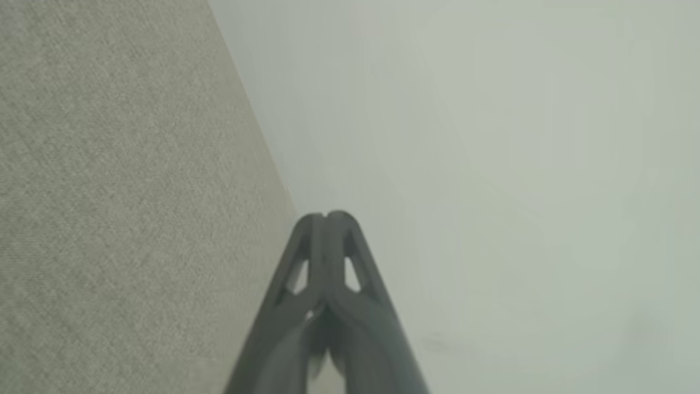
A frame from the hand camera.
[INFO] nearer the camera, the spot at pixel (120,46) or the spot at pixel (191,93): the spot at pixel (120,46)
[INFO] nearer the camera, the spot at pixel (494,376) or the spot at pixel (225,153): the spot at pixel (225,153)
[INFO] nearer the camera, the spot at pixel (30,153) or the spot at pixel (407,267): the spot at pixel (30,153)
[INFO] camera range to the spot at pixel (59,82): 19.5 cm
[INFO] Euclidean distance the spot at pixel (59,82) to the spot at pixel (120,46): 5.3 cm
